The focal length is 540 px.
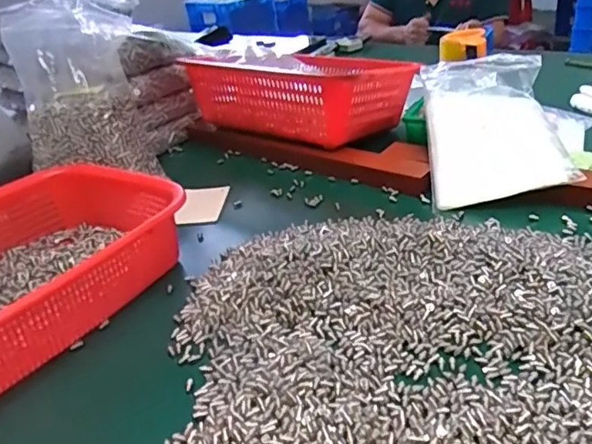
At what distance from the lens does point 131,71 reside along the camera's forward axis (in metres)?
0.78

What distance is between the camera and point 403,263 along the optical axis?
19.18 inches

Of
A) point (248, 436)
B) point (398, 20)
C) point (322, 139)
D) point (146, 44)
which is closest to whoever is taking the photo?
point (248, 436)

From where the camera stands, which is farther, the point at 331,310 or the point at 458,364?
the point at 331,310

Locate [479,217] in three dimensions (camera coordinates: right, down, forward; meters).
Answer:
(0.192, -0.004, 0.553)

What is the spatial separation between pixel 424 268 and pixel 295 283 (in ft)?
0.38

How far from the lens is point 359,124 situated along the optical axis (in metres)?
0.70

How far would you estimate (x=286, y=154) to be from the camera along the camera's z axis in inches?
29.25

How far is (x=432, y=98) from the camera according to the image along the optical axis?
66.6cm

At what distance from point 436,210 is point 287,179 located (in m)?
0.21

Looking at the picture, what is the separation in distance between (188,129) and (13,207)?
1.043 ft

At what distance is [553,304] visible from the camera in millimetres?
398

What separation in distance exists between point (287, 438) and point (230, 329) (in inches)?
5.08

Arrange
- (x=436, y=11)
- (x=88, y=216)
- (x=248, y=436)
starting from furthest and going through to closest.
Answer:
(x=436, y=11) > (x=88, y=216) > (x=248, y=436)

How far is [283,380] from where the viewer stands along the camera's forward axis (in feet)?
1.27

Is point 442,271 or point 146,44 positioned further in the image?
point 146,44

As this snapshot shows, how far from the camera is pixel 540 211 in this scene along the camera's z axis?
53.9 centimetres

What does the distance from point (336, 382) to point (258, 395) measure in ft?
0.18

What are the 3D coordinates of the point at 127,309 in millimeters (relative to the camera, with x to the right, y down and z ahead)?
(-149, 78, 497)

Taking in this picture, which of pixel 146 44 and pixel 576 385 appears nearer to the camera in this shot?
pixel 576 385

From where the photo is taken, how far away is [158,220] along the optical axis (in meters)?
0.48

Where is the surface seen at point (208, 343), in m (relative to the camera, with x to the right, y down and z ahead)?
(-0.069, 0.097, 0.442)

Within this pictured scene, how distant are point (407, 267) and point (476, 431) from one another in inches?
7.07
